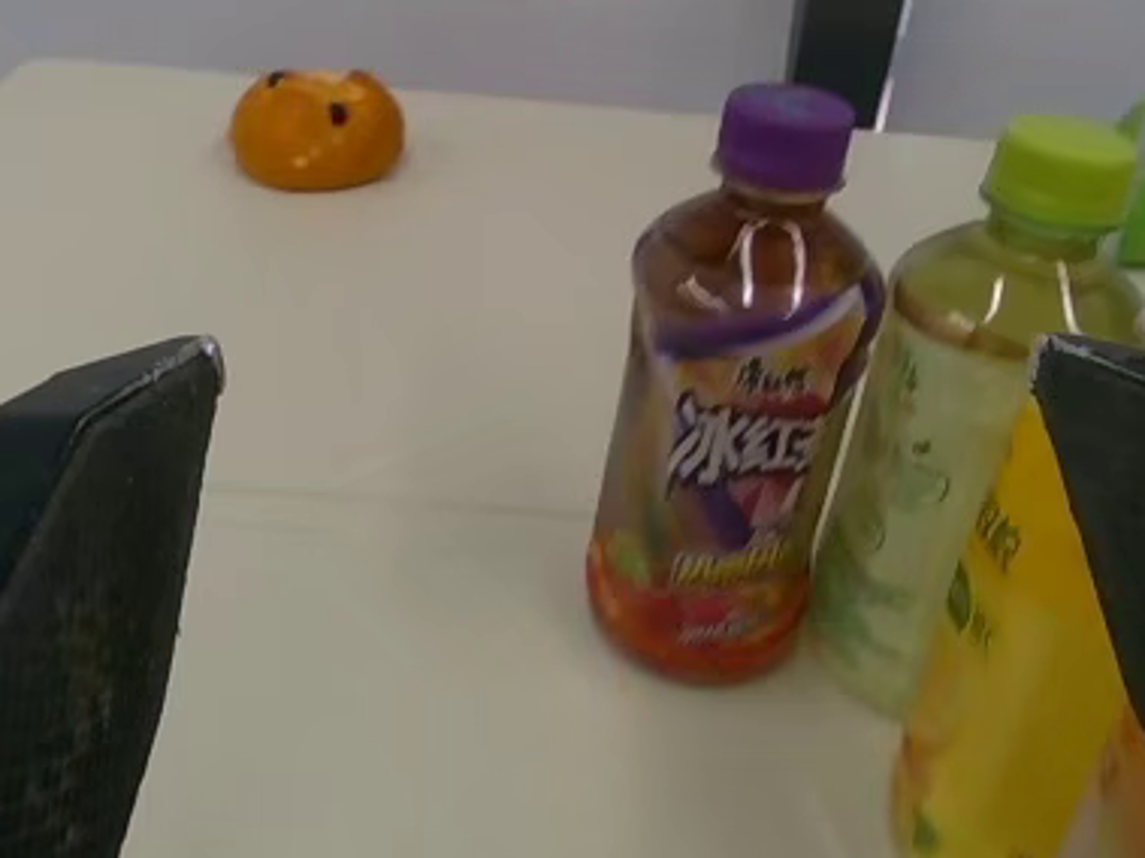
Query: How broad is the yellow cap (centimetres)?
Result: Around 2.8 centimeters.
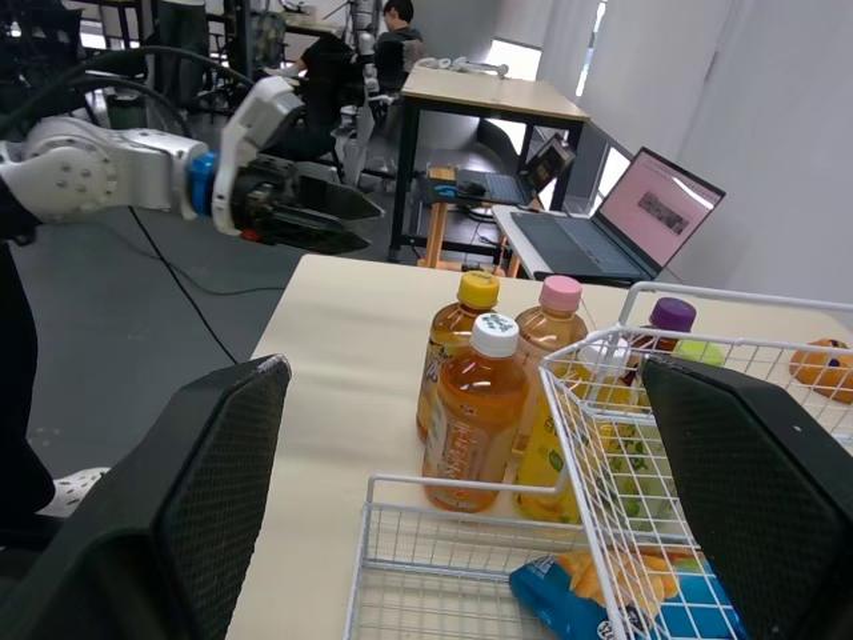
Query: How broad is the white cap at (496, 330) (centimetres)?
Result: Around 3.1 centimeters.
